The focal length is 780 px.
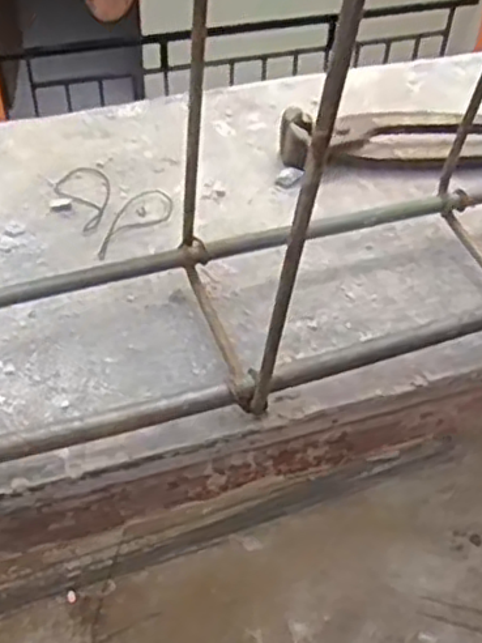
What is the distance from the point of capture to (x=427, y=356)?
335mm

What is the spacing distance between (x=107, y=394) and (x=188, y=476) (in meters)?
0.047

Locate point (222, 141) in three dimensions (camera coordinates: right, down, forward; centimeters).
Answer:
(-1.0, -9.9, 44.3)

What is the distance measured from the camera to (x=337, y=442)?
0.340 metres

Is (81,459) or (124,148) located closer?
(81,459)

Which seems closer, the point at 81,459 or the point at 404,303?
the point at 81,459

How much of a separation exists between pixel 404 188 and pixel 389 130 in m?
0.036

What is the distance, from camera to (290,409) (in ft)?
1.029

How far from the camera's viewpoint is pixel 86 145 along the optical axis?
43.2cm

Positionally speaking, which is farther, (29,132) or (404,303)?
(29,132)

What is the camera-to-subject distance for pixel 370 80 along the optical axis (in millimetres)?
485

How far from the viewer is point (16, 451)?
0.909 feet

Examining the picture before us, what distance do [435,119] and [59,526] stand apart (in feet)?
0.954

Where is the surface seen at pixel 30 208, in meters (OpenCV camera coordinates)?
(-0.102, -0.055, 0.394)

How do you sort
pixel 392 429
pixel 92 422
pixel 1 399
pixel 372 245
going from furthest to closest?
pixel 372 245 → pixel 392 429 → pixel 1 399 → pixel 92 422

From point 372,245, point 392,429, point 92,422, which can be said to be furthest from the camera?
point 372,245

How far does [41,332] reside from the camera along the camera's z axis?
33.9cm

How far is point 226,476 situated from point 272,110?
0.770ft

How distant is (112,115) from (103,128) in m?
0.014

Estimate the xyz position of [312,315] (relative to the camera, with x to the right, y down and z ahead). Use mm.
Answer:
(32, -2, 352)

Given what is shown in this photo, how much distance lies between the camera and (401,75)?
1.626 ft

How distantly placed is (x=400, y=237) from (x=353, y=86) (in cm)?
13.2

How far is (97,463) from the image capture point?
0.966 ft
